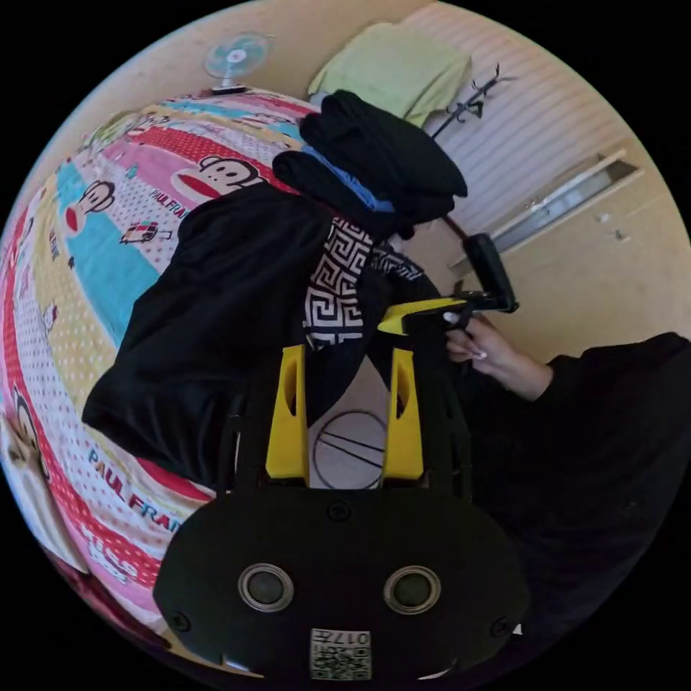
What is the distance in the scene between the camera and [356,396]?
1050 millimetres

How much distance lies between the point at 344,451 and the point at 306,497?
1.031 m

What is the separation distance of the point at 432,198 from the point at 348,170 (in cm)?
19.3

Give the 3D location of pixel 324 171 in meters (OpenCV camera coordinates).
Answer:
(-0.051, -0.378, 0.321)

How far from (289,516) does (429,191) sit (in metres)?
0.507

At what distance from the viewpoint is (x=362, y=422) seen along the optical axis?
3.396ft

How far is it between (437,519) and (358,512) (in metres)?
0.023

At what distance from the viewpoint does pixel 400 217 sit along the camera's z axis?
0.386m

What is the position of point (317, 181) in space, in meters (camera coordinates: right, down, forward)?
(-0.063, -0.354, 0.328)

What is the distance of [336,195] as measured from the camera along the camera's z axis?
13.48 inches

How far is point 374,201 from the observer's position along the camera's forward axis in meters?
0.355

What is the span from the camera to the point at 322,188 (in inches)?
13.22

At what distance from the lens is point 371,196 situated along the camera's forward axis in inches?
13.79

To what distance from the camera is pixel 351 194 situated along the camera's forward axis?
345 mm

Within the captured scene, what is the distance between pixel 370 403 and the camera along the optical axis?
3.524ft

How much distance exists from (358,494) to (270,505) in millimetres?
26

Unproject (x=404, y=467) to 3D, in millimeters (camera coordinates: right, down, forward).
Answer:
(20, 40, 63)
